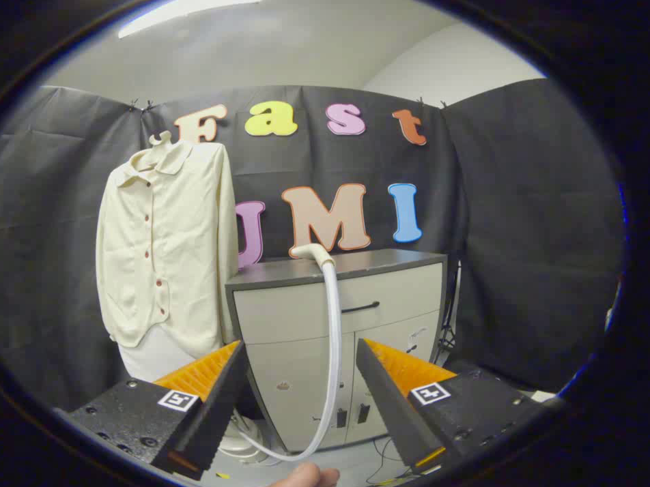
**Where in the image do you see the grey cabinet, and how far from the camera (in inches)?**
column 290, row 370, 17.2 inches

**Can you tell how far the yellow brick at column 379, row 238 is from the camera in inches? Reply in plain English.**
I'd need a view that shows the yellow brick, and this one doesn't.

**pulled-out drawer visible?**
No

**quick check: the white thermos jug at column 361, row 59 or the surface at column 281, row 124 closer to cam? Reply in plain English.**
I don't see any white thermos jug in this image.

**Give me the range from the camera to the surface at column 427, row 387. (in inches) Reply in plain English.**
Its depth is about 2.7 inches.

